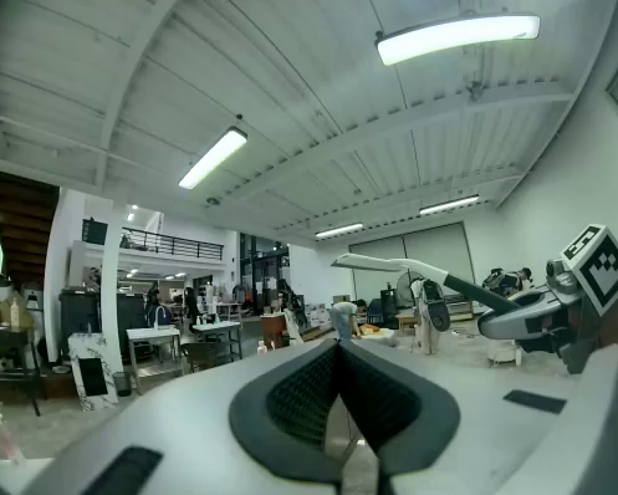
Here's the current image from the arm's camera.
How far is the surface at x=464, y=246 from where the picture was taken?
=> Approximately 4.07 m.
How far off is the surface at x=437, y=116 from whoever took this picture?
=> Around 1.34 m.
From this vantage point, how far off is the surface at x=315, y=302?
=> It's about 5.99 m away.
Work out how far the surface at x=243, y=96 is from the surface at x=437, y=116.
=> I'd say 1.82 m.
